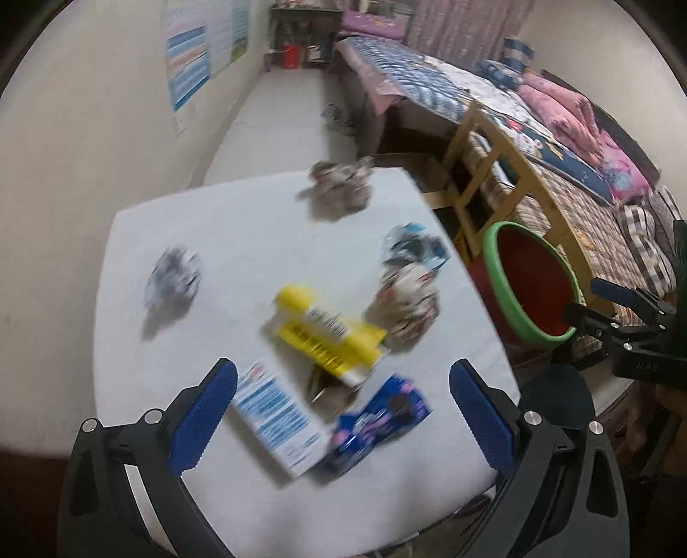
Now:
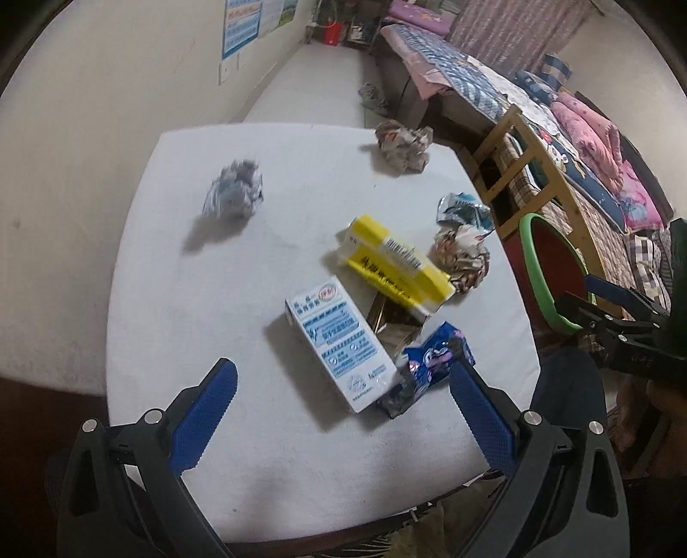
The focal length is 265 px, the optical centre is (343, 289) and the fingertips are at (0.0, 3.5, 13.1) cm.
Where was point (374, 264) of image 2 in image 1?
[305, 332]
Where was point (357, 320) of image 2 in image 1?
[288, 394]
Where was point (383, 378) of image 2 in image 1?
[316, 447]
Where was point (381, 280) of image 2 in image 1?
[311, 348]
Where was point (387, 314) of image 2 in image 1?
[325, 379]
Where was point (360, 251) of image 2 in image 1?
[290, 321]
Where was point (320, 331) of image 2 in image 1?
[255, 407]
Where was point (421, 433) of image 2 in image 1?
[377, 482]
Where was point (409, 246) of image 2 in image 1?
[335, 311]
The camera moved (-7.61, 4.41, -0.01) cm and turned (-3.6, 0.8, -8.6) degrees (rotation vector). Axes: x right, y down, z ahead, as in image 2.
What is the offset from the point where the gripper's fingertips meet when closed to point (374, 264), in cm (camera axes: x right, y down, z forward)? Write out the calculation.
In image 1: (305, 332)
Lens distortion: small
With the camera's turn undone = (305, 332) rotated by (3.6, -0.8, 8.6) degrees = (297, 309)
Parallax in x = 297 - 374 = -77 px
Pixels from centre = 297 - 343 = -46 px
Depth = (focal length * move right - pixels from centre * move ahead) / parallax = (265 * (-7.61) - (-46) * (-0.01)) / (-77) = (-2016.65 - 0.46) / (-77) = -2017.11 / (-77) = 26.2 cm
Right of the camera = (x - centre x) * depth / focal length = (374 - 343) * 26.2 / 265 = 3.1 cm
Down from the camera = (y - centre y) * depth / focal length = (264 - 289) * 26.2 / 265 = -2.5 cm
From the fingertips = (right, down, depth) - fingertips = (3.1, -2.5, 26.2) - (0.0, 3.5, 13.1) = (3.1, -6.0, 13.1) cm
Would the fingertips close on that exact spot? no
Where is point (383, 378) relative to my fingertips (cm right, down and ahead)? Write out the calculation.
In image 1: (316, 447)
Lens distortion: too large to triangulate
Estimated depth ≈ 20.6 cm
Right of the camera ≈ 3.2 cm
Down from the camera ≈ 7.3 cm
From the fingertips = (right, down, depth) - fingertips = (3.2, 7.3, 20.6) - (0.0, 3.5, 13.1) = (3.2, 3.8, 7.5) cm
Would the fingertips close on that exact spot? no
